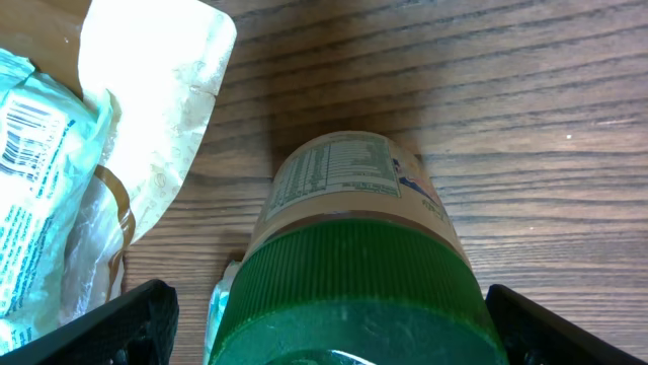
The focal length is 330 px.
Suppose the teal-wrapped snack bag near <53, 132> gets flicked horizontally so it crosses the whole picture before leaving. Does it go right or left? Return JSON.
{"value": "right"}
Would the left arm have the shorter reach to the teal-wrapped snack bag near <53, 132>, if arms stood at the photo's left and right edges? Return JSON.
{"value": "yes"}
